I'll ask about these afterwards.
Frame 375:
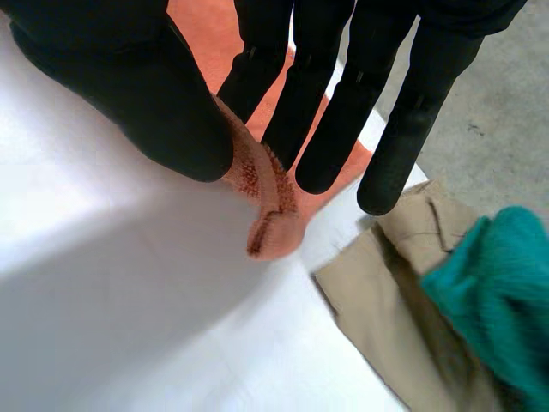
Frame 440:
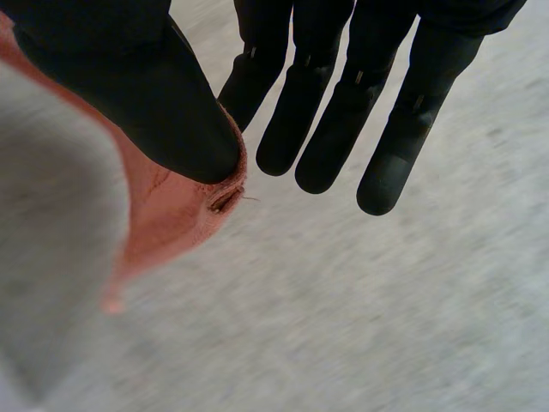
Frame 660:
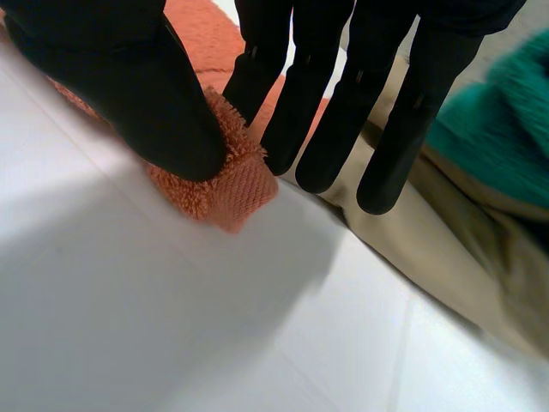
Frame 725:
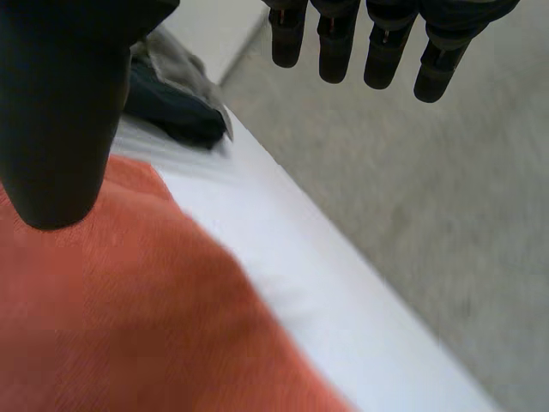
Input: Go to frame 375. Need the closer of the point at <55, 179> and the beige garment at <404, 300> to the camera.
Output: It looks like the point at <55, 179> is nearer.
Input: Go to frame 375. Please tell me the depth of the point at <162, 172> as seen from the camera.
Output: It's about 8.4 in away.
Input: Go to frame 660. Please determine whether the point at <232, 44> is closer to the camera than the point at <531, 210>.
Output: no
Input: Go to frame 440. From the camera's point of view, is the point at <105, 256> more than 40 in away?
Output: no
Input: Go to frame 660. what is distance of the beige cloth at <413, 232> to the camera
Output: It's 7.4 in away.
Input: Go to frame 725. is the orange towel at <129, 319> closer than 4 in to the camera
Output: no
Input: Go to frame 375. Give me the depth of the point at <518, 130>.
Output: It's about 20.5 in away.
